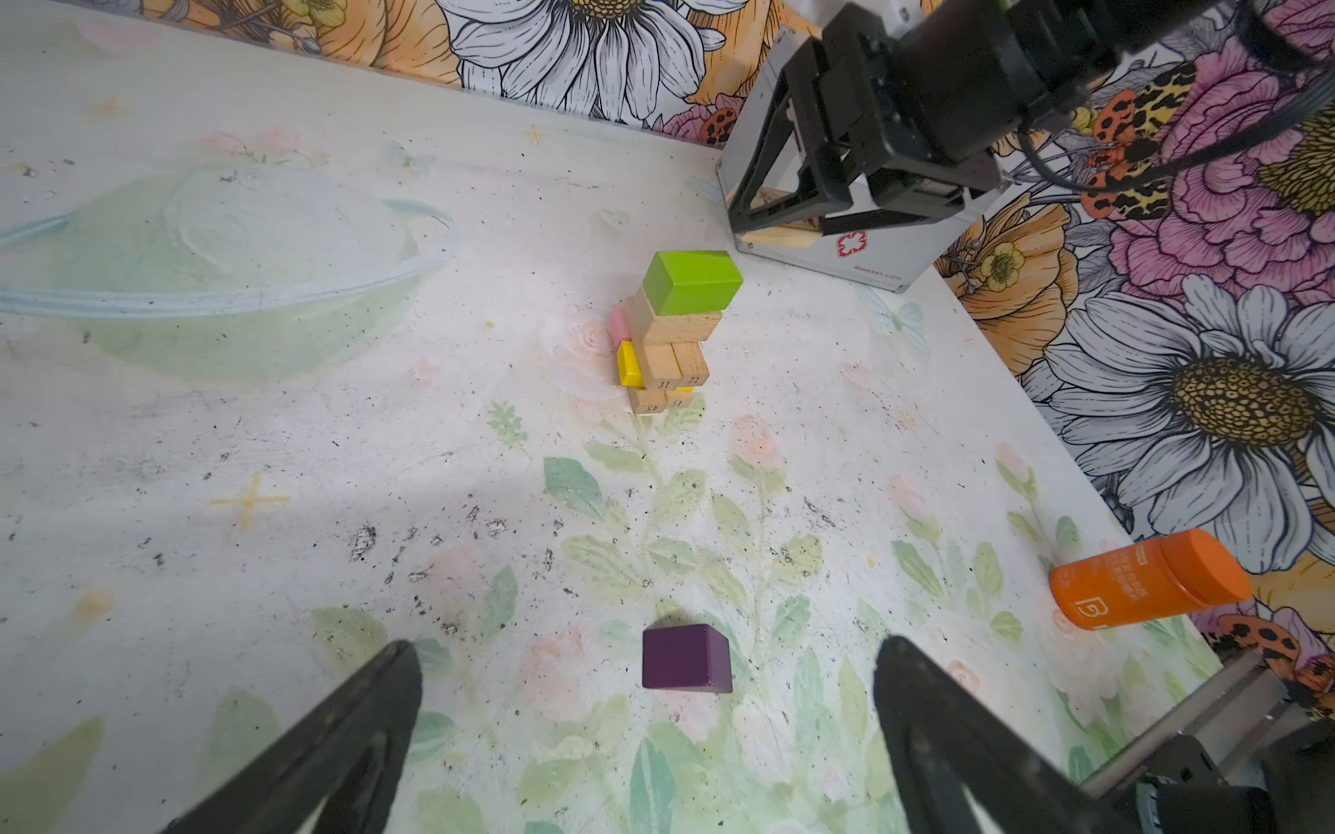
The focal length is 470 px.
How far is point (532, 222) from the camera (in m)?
0.44
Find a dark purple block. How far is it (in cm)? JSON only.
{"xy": [688, 661], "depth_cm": 26.4}
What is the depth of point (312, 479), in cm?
26.5
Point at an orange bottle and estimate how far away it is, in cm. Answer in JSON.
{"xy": [1175, 575], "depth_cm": 35.5}
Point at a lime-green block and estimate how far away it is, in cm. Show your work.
Position in the image: (692, 282)
Edges: (643, 283), (742, 282)
Span in pixels = sqrt((742 - 643)**2 + (283 - 282)**2) = 99 px
Real span ~ 6.9 cm
Depth = focal length * real span / span in pixels = 470 * 6.9 / 99 = 32.8 cm
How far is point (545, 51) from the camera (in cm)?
53.9
